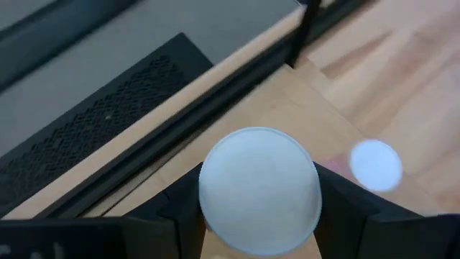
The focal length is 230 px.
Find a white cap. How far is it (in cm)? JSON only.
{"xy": [376, 166], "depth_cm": 11.7}
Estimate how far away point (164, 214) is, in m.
0.060
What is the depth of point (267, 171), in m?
0.082
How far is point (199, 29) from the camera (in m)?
1.236
